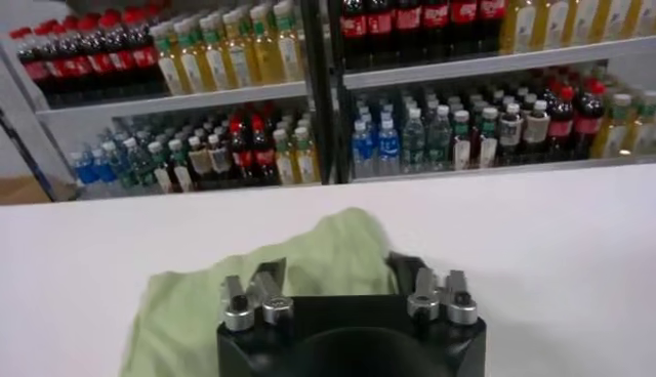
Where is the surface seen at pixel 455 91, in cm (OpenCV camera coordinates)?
(42.0, -34.2, 115.0)

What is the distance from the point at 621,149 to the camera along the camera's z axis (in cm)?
96.6

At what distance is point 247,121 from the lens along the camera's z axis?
1102 mm

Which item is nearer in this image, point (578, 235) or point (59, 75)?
point (578, 235)

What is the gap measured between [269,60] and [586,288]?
0.940 metres

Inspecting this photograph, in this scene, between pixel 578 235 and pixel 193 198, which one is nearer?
pixel 578 235

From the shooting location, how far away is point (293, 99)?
1.208m

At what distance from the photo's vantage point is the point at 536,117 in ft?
3.131

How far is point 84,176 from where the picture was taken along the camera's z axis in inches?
45.95

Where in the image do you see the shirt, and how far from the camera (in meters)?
(298, 256), 0.245 meters

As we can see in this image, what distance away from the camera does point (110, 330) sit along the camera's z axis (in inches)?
8.24

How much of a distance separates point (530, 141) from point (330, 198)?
91.0 centimetres

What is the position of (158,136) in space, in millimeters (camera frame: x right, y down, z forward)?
(-597, -191, 1164)

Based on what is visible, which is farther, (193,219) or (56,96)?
(56,96)

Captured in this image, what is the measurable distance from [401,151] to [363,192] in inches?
30.93

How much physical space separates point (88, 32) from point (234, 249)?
1062mm

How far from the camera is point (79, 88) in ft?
3.422

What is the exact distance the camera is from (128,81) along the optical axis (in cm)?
102.0
